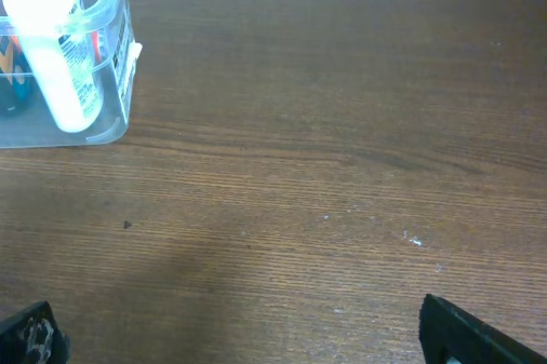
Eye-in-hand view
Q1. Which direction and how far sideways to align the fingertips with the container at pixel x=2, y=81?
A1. 12.7 centimeters to the left

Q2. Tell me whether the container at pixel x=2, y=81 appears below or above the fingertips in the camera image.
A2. above

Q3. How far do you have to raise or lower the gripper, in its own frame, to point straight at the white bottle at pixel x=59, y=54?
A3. 6.1 centimeters up

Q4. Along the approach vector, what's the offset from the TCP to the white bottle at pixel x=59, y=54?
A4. ~12.7 centimeters

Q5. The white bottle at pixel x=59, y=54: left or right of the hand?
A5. left

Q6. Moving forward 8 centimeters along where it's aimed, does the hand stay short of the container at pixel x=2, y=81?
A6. yes

